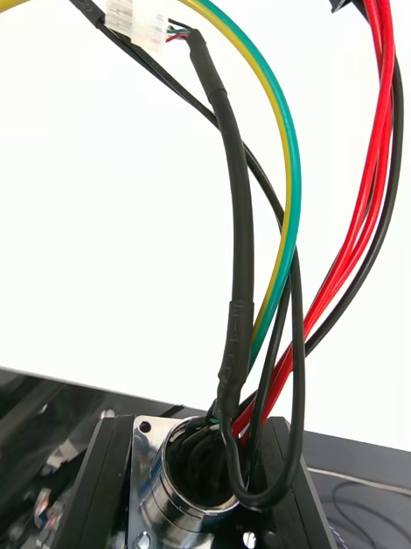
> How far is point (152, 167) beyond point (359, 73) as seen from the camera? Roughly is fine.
Approximately 4 in.
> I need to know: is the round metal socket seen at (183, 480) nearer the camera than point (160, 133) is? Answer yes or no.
yes
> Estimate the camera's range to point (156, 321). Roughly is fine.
Around 16 in.
